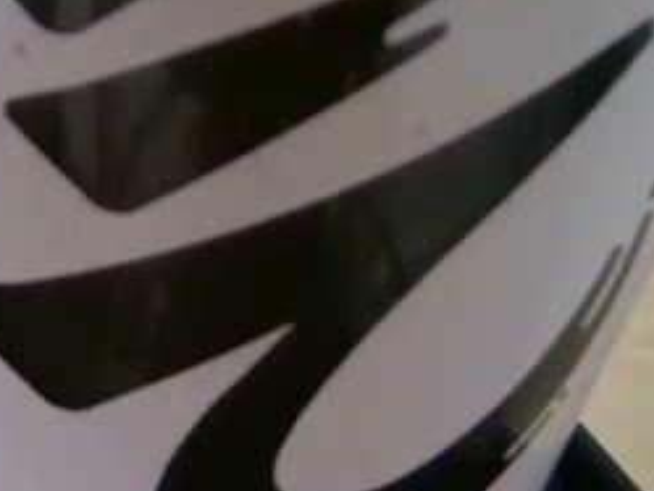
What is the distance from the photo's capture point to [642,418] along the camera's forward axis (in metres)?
0.355

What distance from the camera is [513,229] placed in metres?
0.057

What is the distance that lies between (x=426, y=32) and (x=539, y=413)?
0.108 feet

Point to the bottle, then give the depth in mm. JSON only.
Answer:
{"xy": [261, 256], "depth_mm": 52}

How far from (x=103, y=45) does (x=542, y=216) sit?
29 millimetres

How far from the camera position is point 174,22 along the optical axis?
0.045 meters

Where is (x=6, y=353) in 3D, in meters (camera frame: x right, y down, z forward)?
(-0.021, 0.007, 0.055)

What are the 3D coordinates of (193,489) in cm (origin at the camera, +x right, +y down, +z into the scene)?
(-1.0, 1.7, 6.0)

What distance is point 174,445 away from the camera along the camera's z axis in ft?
0.191

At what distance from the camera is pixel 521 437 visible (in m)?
0.069

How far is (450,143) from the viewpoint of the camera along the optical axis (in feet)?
0.171

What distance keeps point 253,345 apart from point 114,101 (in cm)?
1.8

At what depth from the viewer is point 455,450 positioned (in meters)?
0.065

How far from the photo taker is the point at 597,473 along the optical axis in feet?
0.312
